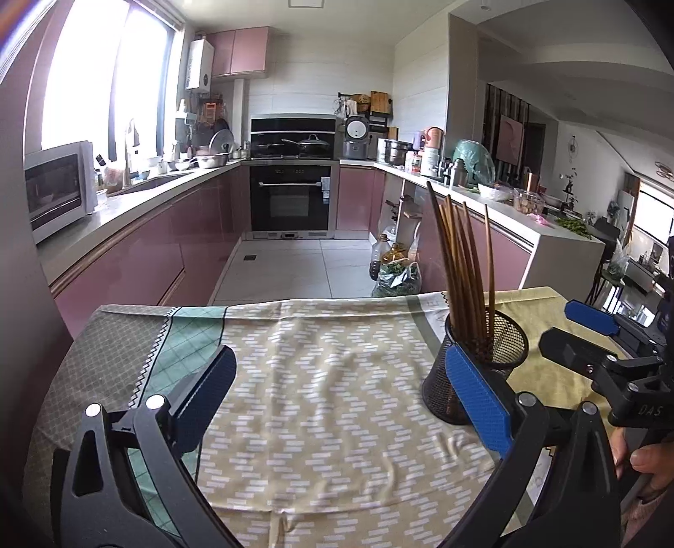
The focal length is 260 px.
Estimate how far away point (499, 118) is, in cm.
266.9
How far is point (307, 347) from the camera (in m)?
0.315
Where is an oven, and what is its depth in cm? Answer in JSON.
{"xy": [293, 197], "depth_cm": 234.5}
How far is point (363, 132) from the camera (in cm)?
246.8
